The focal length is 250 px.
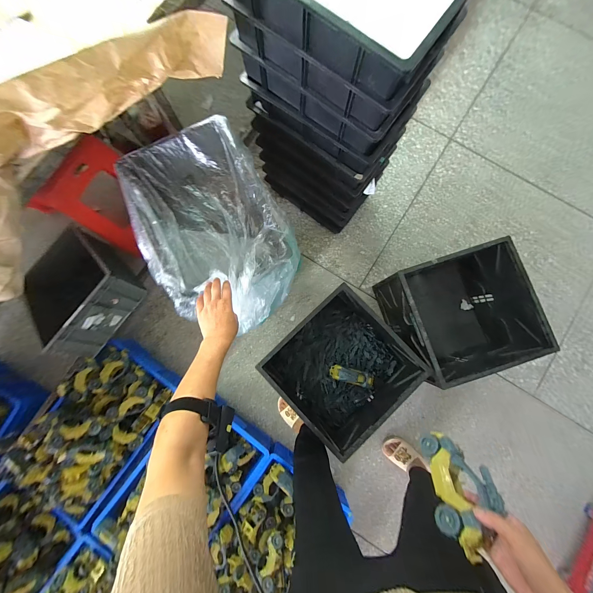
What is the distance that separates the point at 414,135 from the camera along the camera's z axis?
1236mm

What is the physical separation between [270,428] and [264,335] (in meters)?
0.408

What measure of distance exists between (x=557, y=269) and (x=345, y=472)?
1.256m

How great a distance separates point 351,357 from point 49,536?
1.349 meters

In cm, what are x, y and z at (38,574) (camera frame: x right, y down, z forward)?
(-96.7, 104.1, 94.8)

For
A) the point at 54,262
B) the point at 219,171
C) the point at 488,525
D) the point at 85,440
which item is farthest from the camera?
the point at 54,262

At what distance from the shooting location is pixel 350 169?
750 mm

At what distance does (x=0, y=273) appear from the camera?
54.9 cm

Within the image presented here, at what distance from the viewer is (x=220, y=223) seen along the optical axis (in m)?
0.717

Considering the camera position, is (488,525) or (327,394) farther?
(327,394)

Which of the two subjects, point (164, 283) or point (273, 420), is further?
point (273, 420)

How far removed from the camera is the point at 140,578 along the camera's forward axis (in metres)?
0.194

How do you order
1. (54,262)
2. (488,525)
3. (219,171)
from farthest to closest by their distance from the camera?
(54,262)
(219,171)
(488,525)

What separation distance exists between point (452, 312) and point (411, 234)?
1.326 feet

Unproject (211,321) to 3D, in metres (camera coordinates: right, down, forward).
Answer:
(-0.173, 0.051, 0.514)

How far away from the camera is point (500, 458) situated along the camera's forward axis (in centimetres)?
104.0

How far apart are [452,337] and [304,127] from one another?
3.334 ft

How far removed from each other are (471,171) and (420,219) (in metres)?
0.328

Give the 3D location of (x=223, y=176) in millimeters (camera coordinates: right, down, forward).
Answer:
(-213, -350, 737)

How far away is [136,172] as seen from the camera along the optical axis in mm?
666

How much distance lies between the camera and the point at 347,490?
3.515 feet

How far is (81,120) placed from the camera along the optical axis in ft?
1.409
